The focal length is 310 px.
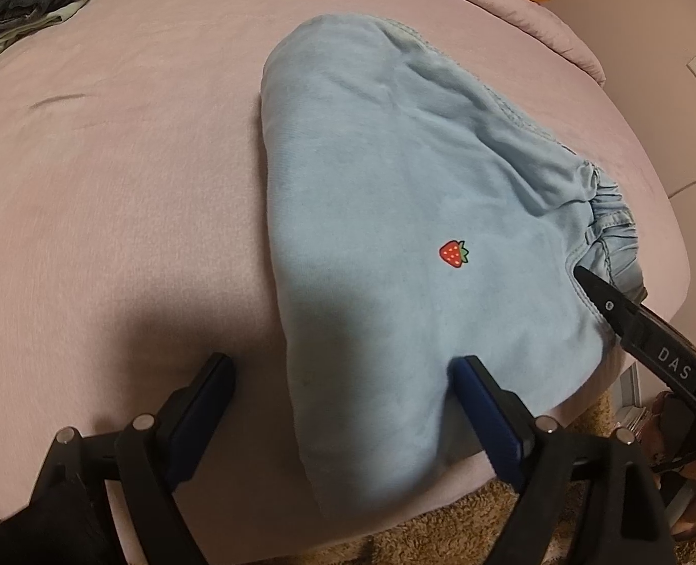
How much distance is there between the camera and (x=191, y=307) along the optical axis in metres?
0.103

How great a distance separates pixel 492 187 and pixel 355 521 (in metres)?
0.157

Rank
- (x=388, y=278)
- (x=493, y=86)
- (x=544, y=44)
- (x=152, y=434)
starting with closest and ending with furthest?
(x=152, y=434) → (x=388, y=278) → (x=493, y=86) → (x=544, y=44)

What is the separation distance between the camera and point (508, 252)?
0.133 meters

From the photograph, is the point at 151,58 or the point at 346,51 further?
the point at 151,58

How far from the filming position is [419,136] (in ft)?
0.386

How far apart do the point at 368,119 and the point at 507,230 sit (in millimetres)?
87

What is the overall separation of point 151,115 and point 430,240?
155 millimetres

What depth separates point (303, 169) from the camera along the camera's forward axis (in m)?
0.088

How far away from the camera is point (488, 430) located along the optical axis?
0.078m

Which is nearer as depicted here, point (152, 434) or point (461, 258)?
point (152, 434)

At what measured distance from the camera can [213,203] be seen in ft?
0.387

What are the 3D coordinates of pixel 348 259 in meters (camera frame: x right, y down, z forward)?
(0.000, -0.006, 0.087)

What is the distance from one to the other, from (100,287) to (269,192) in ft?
0.257

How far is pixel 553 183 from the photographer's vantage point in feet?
0.435

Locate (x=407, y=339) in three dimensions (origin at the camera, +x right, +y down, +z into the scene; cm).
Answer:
(1.8, 1.7, 9.2)

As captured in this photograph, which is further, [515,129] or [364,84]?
[515,129]

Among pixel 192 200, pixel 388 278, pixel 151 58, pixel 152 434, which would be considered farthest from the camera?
pixel 151 58

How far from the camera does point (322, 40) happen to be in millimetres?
92

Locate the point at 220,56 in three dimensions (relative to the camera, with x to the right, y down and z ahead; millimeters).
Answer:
(-84, -148, 152)

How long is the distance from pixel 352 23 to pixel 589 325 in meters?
0.191

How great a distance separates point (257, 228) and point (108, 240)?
66 millimetres

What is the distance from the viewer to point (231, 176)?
0.124m
